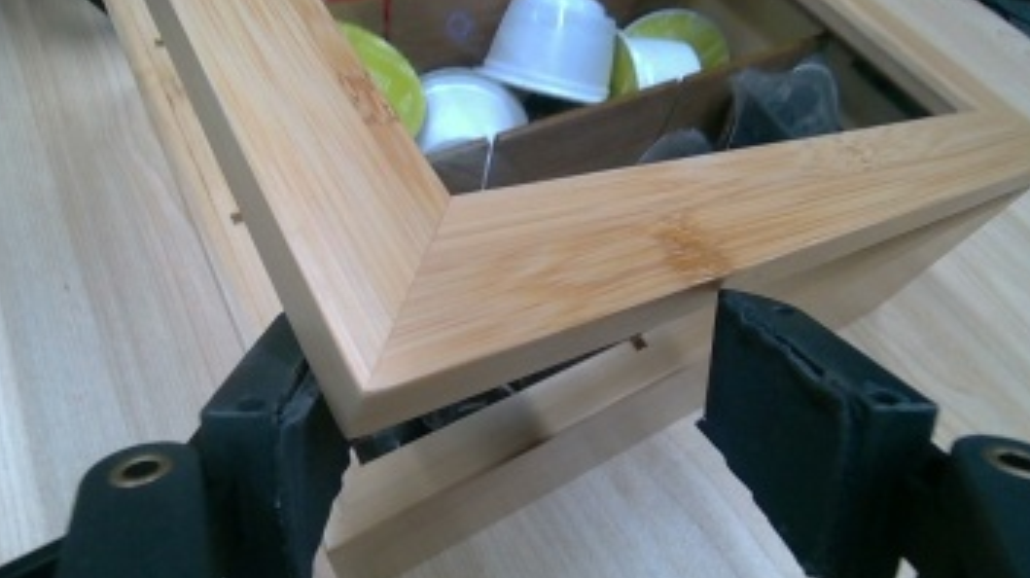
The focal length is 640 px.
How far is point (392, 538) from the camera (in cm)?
13.4
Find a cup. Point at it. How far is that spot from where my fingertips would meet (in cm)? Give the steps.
Where the fingertips would meet: pixel (527, 325), depth ≈ 11.2 cm
Cup: pixel (552, 45), depth ≈ 21.0 cm
Ahead = object depth - fingertip depth = 21.0 - 11.2 = 9.8 cm
Right of the fingertips ≈ 1.6 cm
Down from the fingertips ≈ -8.7 cm
Straight-line distance = sqrt(ahead^2 + right^2 + down^2) = sqrt(9.8^2 + 1.6^2 + (-8.7)^2) = 13.2 cm
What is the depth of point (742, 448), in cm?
8.7
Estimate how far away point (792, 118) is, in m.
0.199
